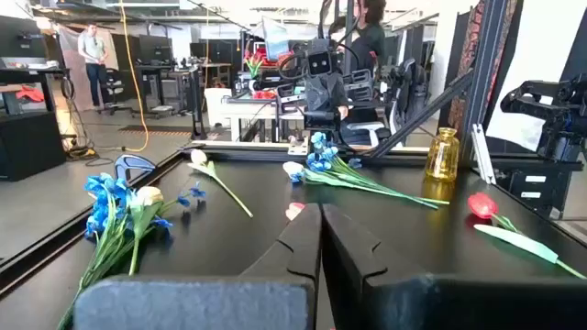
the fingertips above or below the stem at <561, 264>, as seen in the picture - above
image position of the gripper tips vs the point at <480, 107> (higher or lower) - lower
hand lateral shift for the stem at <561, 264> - right by 33 centimeters
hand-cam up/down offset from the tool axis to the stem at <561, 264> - down by 19 centimeters
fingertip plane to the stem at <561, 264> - 21 centimeters
